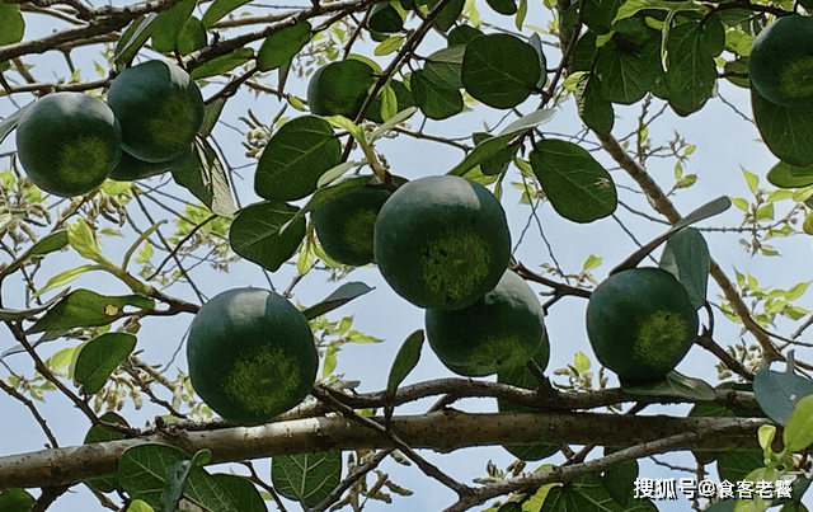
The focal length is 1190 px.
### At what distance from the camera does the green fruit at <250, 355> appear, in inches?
28.4 inches

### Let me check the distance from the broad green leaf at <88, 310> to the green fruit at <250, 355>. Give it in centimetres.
14.5 centimetres

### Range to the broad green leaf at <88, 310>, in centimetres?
80.0 centimetres

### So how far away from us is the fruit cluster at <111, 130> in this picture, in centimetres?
79.4 centimetres

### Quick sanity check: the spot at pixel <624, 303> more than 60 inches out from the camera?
Nope

